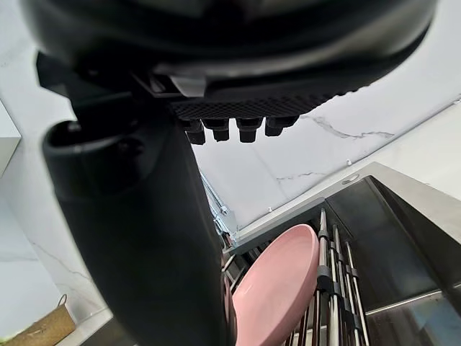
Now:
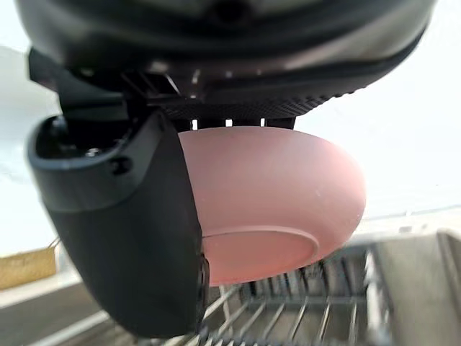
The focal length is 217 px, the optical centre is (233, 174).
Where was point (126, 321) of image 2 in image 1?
on the gripper
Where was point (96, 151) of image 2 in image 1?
on the gripper
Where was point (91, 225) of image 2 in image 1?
on the gripper
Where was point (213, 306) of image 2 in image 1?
hidden
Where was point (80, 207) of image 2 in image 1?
on the gripper
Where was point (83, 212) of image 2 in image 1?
on the gripper
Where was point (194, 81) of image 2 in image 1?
on the gripper
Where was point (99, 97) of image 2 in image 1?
on the gripper
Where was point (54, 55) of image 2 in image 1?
on the gripper
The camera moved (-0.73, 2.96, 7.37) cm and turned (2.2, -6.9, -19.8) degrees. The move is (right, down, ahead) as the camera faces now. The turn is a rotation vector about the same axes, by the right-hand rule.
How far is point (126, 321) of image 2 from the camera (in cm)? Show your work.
Match in image 1: it moves with the camera, so can't triangulate
Depth ≈ 6.3 cm
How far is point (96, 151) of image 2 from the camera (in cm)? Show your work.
Match in image 1: it moves with the camera, so can't triangulate
Depth ≈ 4.8 cm
